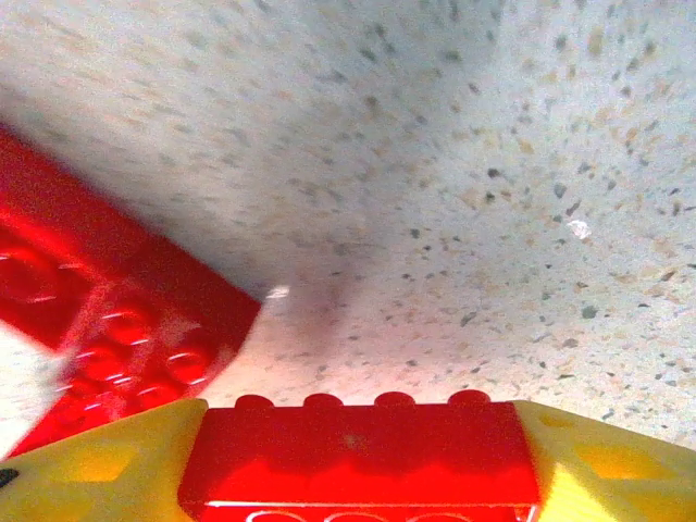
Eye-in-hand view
Q: Of the spot at (598, 405) and the spot at (148, 76), which has the smaller depth?
A: the spot at (148, 76)
Q: distance from camera to the red brick seen at (358, 451)?
A: 0.074 m
Q: depth of the spot at (225, 211)
A: 0.101 m
Q: Looking at this photo, what's the depth of the spot at (117, 284)?
A: 0.089 m
Q: Report the point-to-point distance between the spot at (117, 284) and the red brick seen at (358, 451).
A: 0.060 m
Q: depth check: the spot at (101, 342) beyond the spot at (172, 482)?
A: yes
Q: Using depth, how far is the spot at (44, 110) from the spot at (101, 342)?
A: 0.053 m
